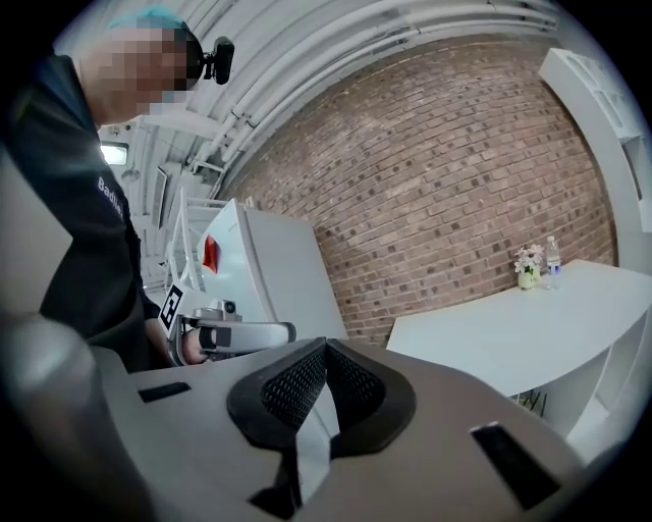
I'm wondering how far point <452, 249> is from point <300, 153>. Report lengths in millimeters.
Close to 1182 millimeters.
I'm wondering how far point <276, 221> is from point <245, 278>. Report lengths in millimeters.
Close to 315 millimeters.
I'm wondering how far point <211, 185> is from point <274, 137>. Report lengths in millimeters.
Close to 922 millimeters.
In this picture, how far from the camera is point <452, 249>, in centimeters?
64.5 centimeters, roughly.
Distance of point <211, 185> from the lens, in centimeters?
That's 140.6 centimeters.
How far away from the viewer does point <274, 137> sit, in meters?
I'd say 1.129 meters.
